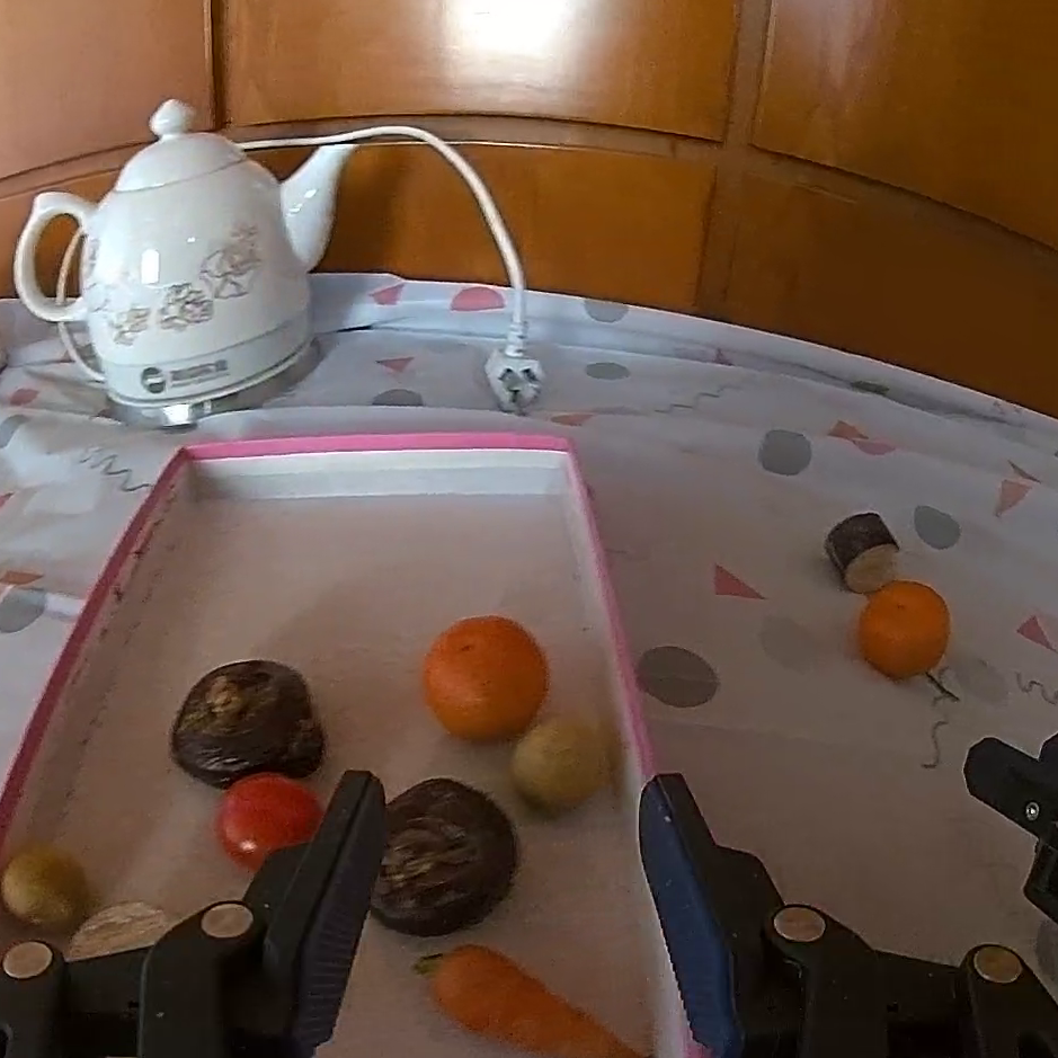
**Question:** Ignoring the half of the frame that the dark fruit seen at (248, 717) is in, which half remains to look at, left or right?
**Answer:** Right.

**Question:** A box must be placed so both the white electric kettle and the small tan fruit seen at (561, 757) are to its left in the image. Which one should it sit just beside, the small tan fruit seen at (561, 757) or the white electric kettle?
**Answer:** The small tan fruit.

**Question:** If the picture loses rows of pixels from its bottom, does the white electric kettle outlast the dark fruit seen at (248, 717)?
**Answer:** Yes.

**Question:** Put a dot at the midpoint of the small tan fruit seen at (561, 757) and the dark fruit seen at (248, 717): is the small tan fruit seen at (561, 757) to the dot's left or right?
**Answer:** Right.

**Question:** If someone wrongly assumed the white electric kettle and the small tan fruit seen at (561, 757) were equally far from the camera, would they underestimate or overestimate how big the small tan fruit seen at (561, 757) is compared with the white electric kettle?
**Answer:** Overestimate.

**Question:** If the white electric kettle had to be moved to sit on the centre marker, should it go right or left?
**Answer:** Right.

